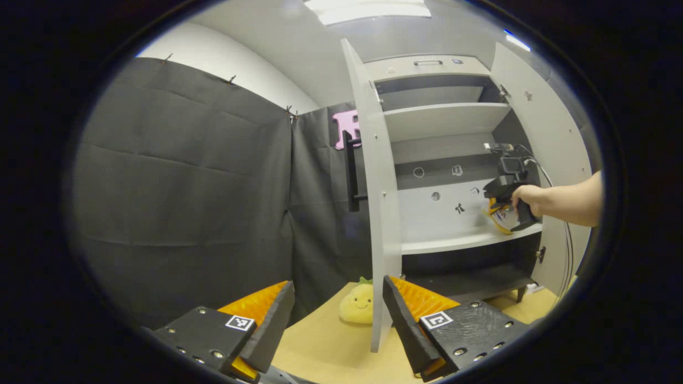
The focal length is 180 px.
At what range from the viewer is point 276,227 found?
957mm

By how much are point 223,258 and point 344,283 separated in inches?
26.21

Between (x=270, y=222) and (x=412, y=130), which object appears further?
(x=270, y=222)

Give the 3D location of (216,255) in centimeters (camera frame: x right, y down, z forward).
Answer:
(-63.3, 37.3, 69.0)

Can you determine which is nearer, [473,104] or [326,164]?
[473,104]

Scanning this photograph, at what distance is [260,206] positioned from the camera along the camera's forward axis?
0.990 metres

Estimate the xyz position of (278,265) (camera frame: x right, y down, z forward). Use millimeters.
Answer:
(-365, 491, 910)

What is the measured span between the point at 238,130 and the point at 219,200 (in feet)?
1.771

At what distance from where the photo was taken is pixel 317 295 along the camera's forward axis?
0.892 m

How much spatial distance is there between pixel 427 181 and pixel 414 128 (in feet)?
0.806

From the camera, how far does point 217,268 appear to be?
668 mm

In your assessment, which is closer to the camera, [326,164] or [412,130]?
[412,130]

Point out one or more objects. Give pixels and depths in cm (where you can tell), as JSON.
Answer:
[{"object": "dark bar handle", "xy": [349, 174]}, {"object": "shoe cabinet", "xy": [442, 120], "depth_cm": 54.3}, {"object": "yellow plush toy", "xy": [356, 304]}]

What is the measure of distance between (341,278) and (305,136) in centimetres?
98.3

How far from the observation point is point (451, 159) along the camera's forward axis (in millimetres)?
630

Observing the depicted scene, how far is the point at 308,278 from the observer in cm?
91.8

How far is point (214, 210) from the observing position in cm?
75.7

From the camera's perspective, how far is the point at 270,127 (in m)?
1.210
